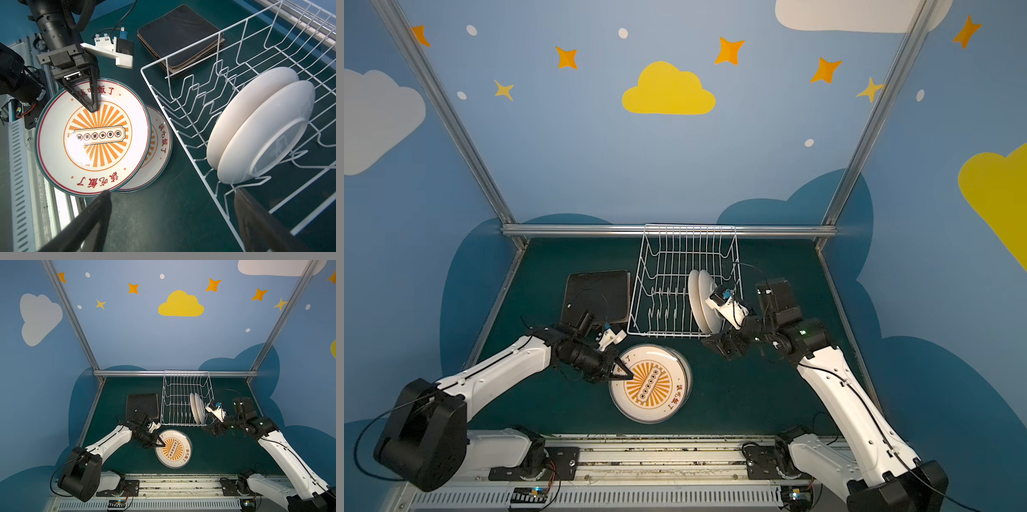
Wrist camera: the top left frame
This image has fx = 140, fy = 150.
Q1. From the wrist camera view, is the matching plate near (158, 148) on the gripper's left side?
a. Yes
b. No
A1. a

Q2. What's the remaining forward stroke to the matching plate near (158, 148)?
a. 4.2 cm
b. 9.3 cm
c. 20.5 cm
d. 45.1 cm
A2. c

